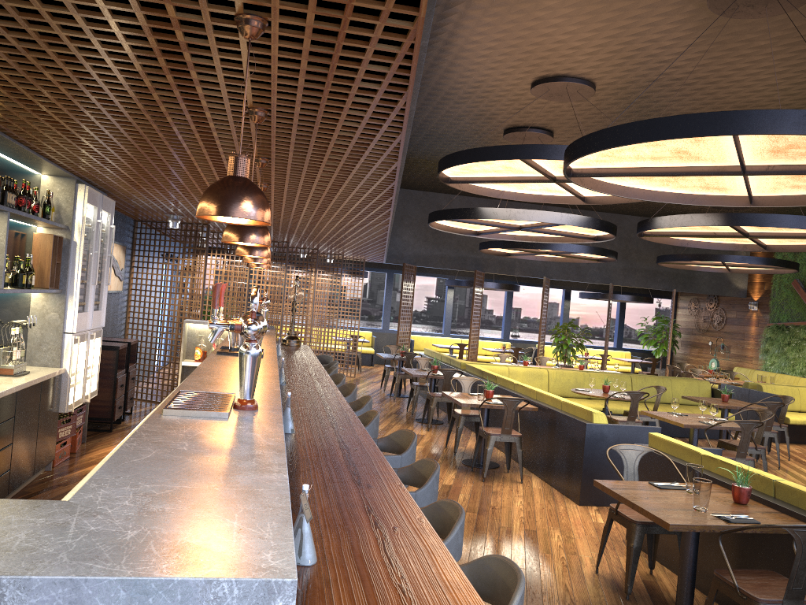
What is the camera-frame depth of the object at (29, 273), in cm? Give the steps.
Edge pixels: (29, 254), (30, 288)
Physical span parallel to the image plane ≈ 27.1 cm
Apparent span = √((30 - 29)² + (288 - 254)²) = 34 px
Focal length ≈ 700 px
Distance = focal length × physical span / apparent span = 700 × 27.1 / 34 = 557.9 cm
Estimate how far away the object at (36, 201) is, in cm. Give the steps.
Edge pixels: (36, 186), (36, 216)
Physical span parallel to the image plane ≈ 24.0 cm
Apparent span = 216 - 186 = 30 px
Distance = focal length × physical span / apparent span = 700 × 24.0 / 30 = 560.0 cm
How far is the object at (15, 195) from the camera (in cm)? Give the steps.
Edge pixels: (15, 179), (15, 208)
Physical span parallel to the image plane ≈ 21.9 cm
Apparent span = 208 - 179 = 29 px
Distance = focal length × physical span / apparent span = 700 × 21.9 / 29 = 528.6 cm
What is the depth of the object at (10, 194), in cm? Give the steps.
Edge pixels: (13, 179), (9, 207)
Physical span parallel to the image plane ≈ 20.2 cm
Apparent span = √((13 - 9)² + (207 - 179)²) = 28 px
Distance = focal length × physical span / apparent span = 700 × 20.2 / 28 = 505.0 cm
